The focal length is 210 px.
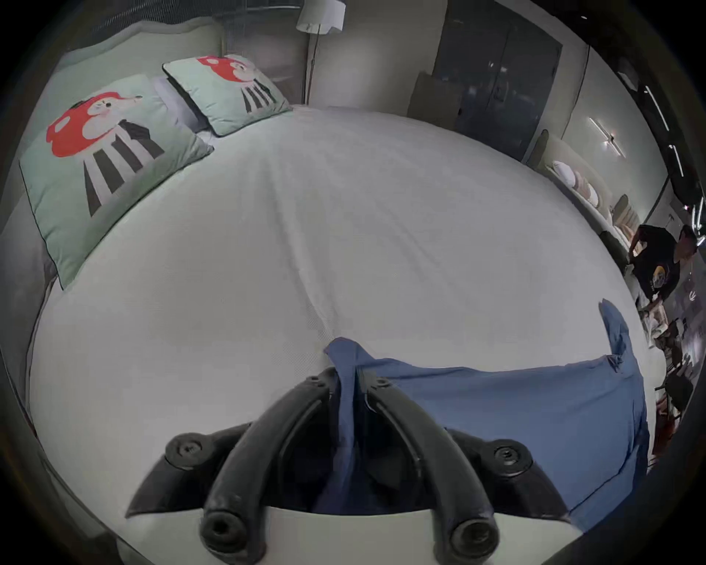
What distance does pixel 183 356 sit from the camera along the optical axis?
0.117m

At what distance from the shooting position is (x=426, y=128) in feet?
2.186

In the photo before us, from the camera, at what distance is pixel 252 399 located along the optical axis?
0.112m

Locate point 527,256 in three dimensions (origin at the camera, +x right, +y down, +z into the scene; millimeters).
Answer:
(253, -37, 235)

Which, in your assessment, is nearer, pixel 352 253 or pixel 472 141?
pixel 352 253

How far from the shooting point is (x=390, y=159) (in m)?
0.353

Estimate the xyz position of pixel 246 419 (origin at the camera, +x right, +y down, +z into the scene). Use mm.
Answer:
(-68, 88, 103)

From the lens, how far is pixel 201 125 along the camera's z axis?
1.433ft

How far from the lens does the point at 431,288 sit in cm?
18.0

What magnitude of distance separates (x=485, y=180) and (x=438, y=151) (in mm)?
152

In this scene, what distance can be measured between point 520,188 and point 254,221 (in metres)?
0.660

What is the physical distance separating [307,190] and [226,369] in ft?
0.736

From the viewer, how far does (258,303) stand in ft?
0.500

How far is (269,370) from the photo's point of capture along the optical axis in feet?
0.410

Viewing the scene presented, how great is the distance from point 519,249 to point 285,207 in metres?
0.324

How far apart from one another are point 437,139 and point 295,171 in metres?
0.553

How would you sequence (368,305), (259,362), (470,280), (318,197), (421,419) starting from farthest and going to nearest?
(318,197) > (470,280) > (368,305) > (259,362) > (421,419)

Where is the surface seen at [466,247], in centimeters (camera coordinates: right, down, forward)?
(13.3, -4.1, 22.1)

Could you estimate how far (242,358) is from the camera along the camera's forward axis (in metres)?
0.127

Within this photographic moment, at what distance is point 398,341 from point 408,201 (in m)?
0.195

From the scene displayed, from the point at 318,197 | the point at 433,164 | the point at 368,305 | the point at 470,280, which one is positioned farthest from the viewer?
the point at 433,164

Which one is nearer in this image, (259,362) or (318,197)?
(259,362)

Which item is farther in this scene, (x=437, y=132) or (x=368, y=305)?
(x=437, y=132)
